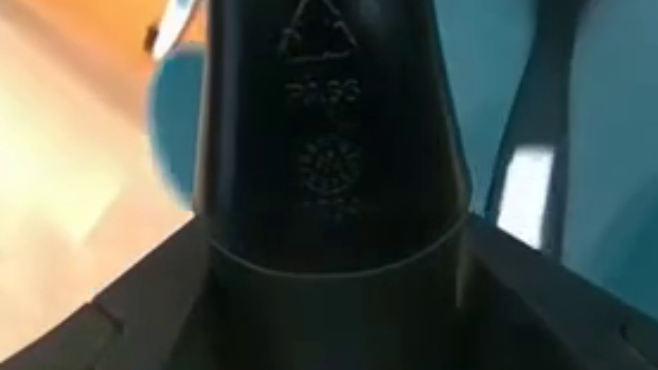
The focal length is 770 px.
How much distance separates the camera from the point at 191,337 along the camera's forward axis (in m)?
0.07

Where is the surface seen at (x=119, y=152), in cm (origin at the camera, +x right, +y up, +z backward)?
(-10.9, 1.7, -39.4)

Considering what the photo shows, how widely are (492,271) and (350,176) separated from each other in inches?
0.82

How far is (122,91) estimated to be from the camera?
399 millimetres

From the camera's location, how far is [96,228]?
0.39 m

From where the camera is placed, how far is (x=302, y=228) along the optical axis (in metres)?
0.08

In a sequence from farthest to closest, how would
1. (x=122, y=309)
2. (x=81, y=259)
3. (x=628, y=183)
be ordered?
(x=81, y=259)
(x=628, y=183)
(x=122, y=309)

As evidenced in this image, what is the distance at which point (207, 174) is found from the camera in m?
0.08

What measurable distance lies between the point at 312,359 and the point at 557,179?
0.18 metres

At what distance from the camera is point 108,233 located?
0.39 meters

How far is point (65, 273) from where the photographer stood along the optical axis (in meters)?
0.39

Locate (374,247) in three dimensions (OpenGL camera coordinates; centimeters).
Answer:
(0.5, -0.6, -8.2)

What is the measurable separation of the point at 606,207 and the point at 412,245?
274 millimetres

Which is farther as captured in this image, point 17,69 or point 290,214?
point 17,69

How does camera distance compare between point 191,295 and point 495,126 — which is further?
point 495,126

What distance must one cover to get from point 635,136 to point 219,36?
29.6 cm

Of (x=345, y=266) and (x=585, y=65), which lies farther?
(x=585, y=65)

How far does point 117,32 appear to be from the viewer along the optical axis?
0.40 m

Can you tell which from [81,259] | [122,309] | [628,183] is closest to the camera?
[122,309]

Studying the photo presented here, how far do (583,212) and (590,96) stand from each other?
0.169ft

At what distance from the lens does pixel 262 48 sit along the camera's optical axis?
0.07m

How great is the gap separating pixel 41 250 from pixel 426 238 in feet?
1.16

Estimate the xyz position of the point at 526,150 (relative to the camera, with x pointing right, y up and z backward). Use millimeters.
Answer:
(63, 12, -251)
